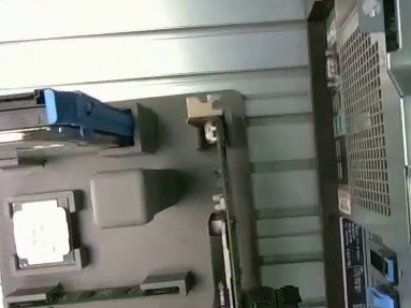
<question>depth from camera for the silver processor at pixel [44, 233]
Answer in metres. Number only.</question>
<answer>0.352</answer>
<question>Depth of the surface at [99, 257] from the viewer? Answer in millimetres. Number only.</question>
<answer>361</answer>
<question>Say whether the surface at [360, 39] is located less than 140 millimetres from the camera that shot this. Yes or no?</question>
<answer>No.</answer>
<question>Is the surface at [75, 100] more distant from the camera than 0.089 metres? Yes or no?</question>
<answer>Yes.</answer>
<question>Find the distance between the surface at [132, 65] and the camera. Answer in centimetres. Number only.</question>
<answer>37.2</answer>
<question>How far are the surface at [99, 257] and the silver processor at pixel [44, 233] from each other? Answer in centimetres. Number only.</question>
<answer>4.7</answer>
